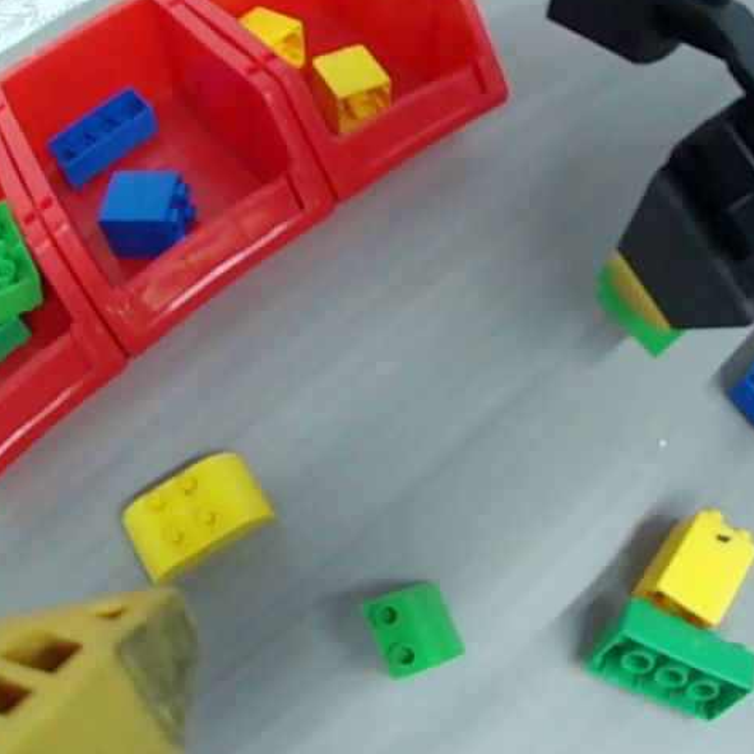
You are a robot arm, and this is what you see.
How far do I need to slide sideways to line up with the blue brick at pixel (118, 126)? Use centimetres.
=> Left 20.4 cm
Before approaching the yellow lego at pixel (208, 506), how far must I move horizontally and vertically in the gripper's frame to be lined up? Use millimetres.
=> Left 106 mm, down 95 mm
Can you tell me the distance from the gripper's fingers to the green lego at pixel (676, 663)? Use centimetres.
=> 17.4 cm
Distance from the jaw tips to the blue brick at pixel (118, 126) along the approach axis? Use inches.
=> 11.4 in
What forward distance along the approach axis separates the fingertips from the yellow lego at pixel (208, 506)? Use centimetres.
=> 12.5 cm
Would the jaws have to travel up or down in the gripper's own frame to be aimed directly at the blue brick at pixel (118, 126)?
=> Up
